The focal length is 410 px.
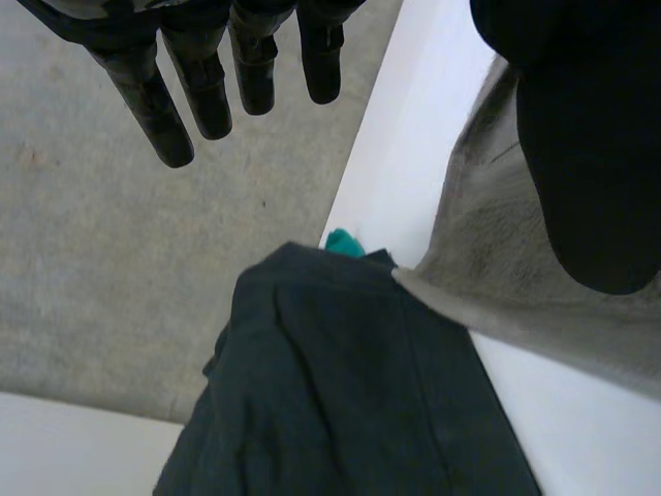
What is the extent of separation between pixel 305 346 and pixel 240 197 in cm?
42.1

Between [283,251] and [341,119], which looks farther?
[341,119]

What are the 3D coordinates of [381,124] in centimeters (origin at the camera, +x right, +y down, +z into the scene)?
(6.3, -16.1, 51.4)

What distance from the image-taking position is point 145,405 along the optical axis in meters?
0.61

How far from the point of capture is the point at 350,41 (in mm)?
603

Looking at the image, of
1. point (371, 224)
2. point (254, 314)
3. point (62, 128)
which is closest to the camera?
point (254, 314)

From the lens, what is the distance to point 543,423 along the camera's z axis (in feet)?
0.55

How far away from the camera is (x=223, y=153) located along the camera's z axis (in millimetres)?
583

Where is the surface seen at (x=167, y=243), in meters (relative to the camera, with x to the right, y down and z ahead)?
(-0.236, -0.012, 0.583)

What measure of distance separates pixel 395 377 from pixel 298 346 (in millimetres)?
53

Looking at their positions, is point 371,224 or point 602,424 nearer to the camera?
point 602,424

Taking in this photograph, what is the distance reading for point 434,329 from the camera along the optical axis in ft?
0.74

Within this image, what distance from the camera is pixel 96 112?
1.758 ft

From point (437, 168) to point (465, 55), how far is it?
105 millimetres

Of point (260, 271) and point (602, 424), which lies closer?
point (602, 424)

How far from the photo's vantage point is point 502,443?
0.17 m

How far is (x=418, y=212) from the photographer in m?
0.33

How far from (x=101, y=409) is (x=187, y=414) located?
0.400 ft

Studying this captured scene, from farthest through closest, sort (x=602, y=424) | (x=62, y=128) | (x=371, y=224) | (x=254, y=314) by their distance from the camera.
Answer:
(x=62, y=128), (x=371, y=224), (x=254, y=314), (x=602, y=424)

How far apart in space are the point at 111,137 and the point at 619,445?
61.0 centimetres

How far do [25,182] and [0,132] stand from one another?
6.6cm

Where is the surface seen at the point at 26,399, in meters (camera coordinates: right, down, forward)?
(-0.418, 0.203, 0.551)

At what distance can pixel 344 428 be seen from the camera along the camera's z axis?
19.8 centimetres
